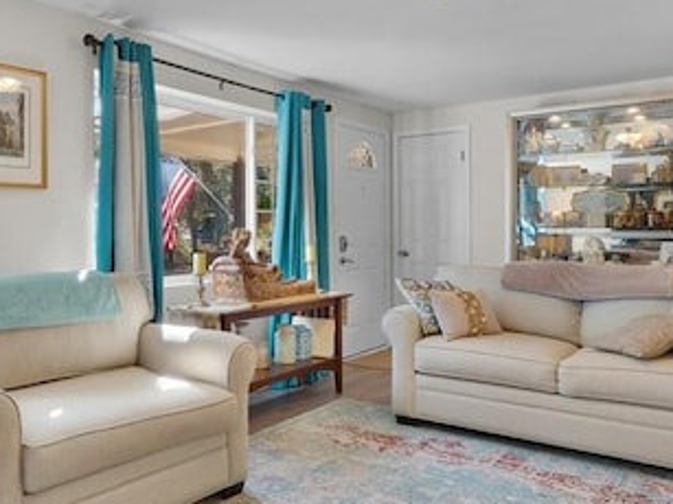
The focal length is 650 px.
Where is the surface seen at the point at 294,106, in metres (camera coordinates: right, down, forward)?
(-0.33, -1.08, 4.82)

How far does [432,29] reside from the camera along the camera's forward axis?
391 cm

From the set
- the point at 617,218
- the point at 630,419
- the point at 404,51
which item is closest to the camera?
the point at 630,419

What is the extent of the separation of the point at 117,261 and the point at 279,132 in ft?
6.28

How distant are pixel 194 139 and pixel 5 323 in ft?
7.36

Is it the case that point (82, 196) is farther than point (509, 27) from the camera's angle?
No

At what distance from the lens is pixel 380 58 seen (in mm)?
4495

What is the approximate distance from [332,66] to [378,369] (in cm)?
238

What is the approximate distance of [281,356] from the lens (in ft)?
14.1

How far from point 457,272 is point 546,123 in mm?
1964

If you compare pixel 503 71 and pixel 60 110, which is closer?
pixel 60 110

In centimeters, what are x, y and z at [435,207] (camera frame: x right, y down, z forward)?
(87, -43, 646)

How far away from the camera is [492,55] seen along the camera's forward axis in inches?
180

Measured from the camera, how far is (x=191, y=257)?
14.2 ft

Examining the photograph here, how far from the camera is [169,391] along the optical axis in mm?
2528

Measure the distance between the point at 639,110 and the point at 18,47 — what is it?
14.7 ft

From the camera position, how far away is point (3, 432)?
5.93ft

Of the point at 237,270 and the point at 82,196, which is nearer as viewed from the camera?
the point at 82,196

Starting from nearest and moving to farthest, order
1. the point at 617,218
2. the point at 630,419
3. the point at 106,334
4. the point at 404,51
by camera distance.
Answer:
the point at 106,334, the point at 630,419, the point at 404,51, the point at 617,218

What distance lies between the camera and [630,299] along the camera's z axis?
13.1ft

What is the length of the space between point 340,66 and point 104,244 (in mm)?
2278

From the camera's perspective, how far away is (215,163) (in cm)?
459

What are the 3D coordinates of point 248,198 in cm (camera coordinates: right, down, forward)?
(-68, -41, 489)
